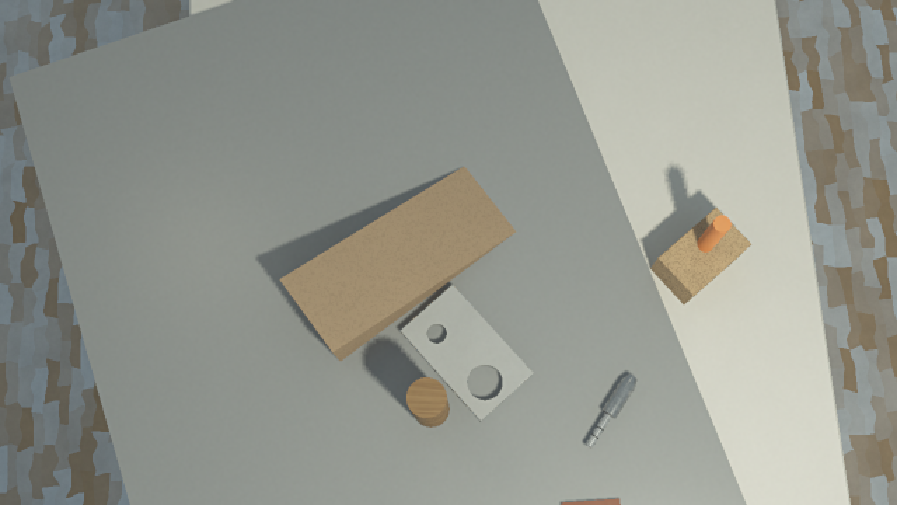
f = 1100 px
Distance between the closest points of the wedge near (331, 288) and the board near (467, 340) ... 0.005 m
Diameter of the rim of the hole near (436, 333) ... 0.016 m
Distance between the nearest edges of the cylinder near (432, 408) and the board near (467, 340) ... 0.008 m
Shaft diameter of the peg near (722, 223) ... 0.013 m
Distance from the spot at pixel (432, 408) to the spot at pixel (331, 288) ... 0.132 m
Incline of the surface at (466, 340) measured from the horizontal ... 0°
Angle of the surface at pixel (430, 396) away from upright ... 90°
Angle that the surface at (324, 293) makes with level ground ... 16°
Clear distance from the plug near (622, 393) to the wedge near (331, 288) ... 0.145 m
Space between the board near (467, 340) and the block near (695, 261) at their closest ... 0.128 m
